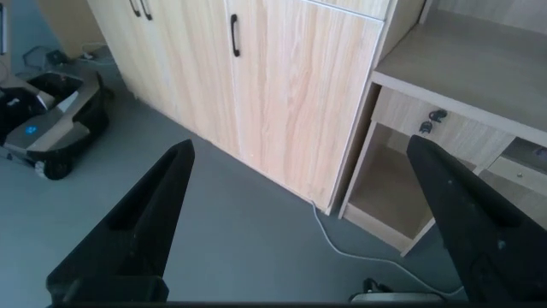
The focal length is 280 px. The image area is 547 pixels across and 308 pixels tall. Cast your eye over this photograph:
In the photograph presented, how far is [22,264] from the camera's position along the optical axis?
941 millimetres

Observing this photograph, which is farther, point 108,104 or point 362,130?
point 108,104

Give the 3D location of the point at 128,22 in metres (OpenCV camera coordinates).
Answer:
(-0.529, -0.508, 1.024)

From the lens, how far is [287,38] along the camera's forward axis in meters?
0.678

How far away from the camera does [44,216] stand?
1046 mm

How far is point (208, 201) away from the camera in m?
1.103

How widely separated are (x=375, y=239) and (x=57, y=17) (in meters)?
1.885

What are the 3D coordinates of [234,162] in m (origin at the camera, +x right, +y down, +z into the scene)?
(-0.163, 0.012, 1.217)

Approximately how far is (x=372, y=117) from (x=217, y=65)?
0.502 m

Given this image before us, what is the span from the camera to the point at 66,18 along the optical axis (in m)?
1.495

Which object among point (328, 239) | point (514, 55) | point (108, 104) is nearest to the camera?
point (514, 55)

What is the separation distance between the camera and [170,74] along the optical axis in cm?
108.0

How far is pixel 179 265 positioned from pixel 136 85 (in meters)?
0.848

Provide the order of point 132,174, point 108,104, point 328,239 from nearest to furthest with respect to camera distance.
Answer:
point 328,239, point 132,174, point 108,104

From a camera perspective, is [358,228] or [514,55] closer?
[514,55]

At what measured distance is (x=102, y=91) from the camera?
123.7cm

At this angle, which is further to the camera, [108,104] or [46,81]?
[108,104]

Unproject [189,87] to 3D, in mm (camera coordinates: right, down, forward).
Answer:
(-313, -274, 1055)

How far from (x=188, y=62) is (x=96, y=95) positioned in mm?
522

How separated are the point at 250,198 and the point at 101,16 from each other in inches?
36.69

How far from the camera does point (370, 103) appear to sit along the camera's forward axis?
70.1cm

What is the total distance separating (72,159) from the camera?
45.71 inches

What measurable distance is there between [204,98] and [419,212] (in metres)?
0.871
